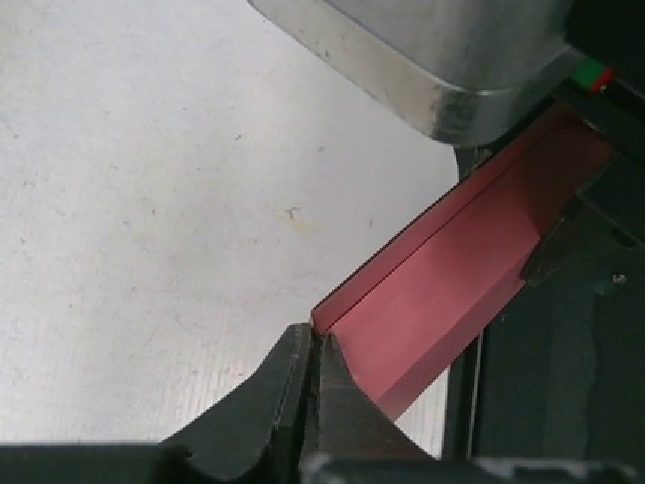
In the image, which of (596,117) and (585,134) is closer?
(596,117)

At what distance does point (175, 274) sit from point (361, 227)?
11.7 centimetres

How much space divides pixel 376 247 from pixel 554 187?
0.591 ft

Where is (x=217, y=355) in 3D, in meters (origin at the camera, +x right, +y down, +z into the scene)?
(-0.061, 0.066, 0.343)

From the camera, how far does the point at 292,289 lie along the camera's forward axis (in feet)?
1.16

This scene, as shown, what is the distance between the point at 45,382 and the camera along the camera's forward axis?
0.34 metres

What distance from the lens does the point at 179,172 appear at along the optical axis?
1.232 ft

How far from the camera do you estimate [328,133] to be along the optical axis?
38.3 cm

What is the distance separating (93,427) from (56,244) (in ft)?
0.37

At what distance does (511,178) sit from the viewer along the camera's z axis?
18.8cm

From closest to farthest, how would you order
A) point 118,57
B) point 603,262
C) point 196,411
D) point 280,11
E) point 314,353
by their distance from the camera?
1. point 280,11
2. point 314,353
3. point 196,411
4. point 603,262
5. point 118,57

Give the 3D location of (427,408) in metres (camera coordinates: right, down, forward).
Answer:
(0.061, 0.096, 0.336)

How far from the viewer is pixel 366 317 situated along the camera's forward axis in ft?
0.53

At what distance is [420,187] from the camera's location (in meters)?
0.37

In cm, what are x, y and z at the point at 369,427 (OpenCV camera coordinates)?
(0.7, 2.7, 8.4)

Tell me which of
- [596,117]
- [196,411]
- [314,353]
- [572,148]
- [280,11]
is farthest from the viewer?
[196,411]

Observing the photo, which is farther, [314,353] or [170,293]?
[170,293]

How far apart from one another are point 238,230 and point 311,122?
0.280 feet

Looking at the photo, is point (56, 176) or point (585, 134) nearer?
point (585, 134)

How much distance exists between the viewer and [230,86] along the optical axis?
1.287ft

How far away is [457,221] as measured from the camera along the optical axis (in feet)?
0.59

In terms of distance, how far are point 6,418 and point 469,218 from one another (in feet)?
0.96

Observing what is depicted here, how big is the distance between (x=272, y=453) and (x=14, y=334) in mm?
325
